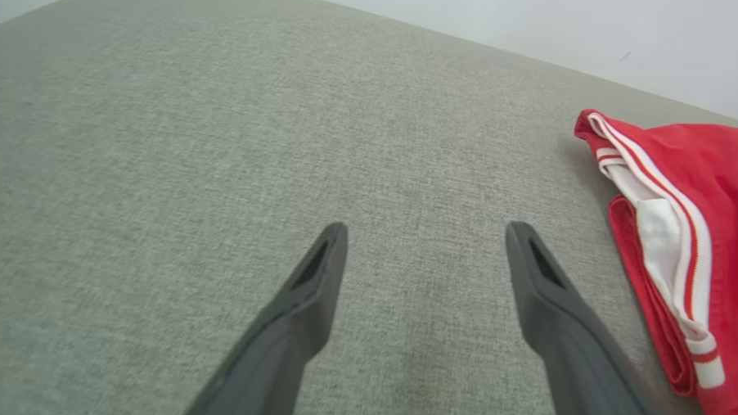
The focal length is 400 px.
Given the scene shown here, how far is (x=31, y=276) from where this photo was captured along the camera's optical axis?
0.492 ft

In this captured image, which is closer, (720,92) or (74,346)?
(74,346)

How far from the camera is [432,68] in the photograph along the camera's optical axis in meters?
0.30

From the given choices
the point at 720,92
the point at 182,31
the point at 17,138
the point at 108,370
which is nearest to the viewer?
the point at 108,370

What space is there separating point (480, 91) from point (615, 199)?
12.6cm

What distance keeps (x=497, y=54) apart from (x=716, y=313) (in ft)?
0.91

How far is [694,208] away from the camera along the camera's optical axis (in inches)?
6.59

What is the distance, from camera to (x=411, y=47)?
12.95 inches

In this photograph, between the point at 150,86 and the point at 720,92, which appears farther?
the point at 720,92

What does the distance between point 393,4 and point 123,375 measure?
0.55 m

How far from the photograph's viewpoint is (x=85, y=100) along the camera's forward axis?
214mm

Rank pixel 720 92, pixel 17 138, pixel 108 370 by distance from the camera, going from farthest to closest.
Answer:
pixel 720 92
pixel 17 138
pixel 108 370

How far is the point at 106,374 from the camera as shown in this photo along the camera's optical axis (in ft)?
0.44

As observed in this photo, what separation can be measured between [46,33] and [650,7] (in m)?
0.65

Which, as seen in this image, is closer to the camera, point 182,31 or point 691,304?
point 691,304

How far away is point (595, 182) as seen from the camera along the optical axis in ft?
0.73

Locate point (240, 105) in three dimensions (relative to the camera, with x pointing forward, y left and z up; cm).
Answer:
(22.6, 7.0, 5.6)

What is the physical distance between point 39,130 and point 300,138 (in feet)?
0.39

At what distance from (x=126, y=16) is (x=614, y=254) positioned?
356mm

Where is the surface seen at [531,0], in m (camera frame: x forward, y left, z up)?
(0.513, -0.220, 0.285)

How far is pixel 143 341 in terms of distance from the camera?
0.14 metres

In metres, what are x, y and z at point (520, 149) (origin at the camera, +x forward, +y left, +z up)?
(0.233, -0.091, 0.035)

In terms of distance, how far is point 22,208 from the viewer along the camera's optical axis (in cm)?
16.6
